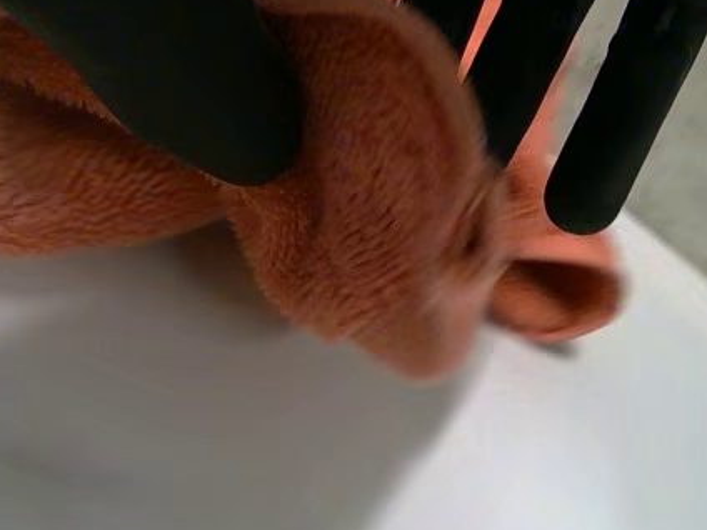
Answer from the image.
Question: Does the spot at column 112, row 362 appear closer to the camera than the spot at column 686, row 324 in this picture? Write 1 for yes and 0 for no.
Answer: 1

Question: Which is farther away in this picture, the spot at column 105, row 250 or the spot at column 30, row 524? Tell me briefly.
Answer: The spot at column 105, row 250 is further.

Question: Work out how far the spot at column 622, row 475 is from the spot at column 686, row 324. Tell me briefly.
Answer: Best guess: 0.200 m.

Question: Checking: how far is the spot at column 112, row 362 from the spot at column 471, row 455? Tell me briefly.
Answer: approx 0.088 m

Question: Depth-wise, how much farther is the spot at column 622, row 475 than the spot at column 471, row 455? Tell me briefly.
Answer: Just about 0.033 m.

